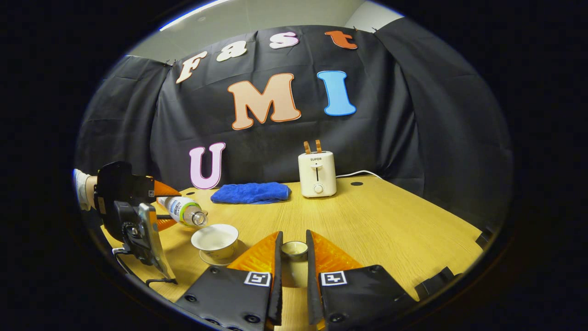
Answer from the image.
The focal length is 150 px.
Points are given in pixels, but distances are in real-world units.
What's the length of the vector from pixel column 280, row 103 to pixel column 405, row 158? Straight line: 30.9 inches.
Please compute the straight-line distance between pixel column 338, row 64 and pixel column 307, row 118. About 18.1 inches.
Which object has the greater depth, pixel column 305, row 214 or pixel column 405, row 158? Pixel column 405, row 158 is deeper.
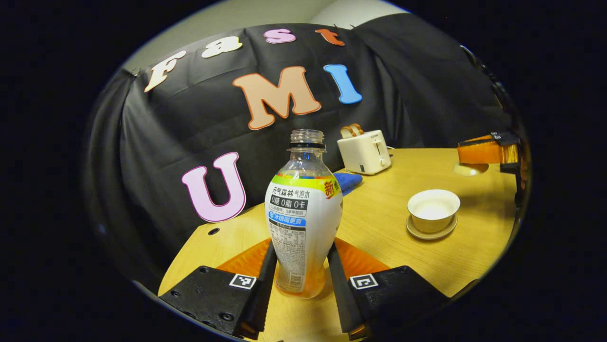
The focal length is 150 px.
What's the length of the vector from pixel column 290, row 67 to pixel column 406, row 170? Straight line: 27.6 inches.
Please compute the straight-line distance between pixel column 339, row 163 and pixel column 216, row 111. About 24.3 inches.
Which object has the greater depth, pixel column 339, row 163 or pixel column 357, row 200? Pixel column 339, row 163 is deeper.
